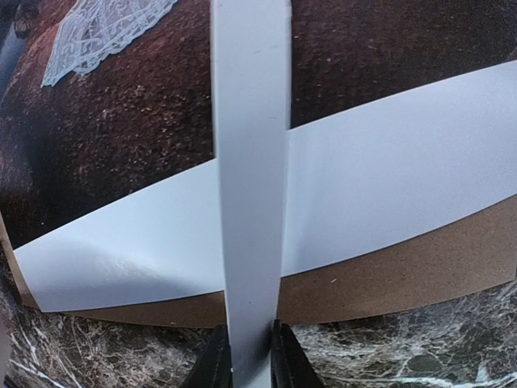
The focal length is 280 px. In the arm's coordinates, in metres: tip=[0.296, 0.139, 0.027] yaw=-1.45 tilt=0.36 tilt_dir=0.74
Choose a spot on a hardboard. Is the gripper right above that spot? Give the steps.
Hardboard: pixel (467, 256)
Going straight down, the gripper lands at: (252, 335)
Error right in the picture ≈ 0.083 m
Error up in the picture ≈ 0.029 m
Picture right, in the arm's axes = (cos(yaw), sin(yaw)) = (cos(-1.45), sin(-1.45)) = (0.121, -0.993)
Picture up, in the arm's axes = (-sin(yaw), cos(yaw)) = (0.993, 0.121)
Move = error right × picture right + error up × picture up = 0.083 × (0.121, -0.993) + 0.029 × (0.993, 0.121) = (0.039, -0.079) m
Target = tip + move = (0.296, 0.139) + (0.039, -0.079) = (0.335, 0.060) m
Length of the move = √(0.039² + (-0.079)²) = 0.088 m
Lined up (within 0.02 m)? 0.088 ≥ 0.02, so no
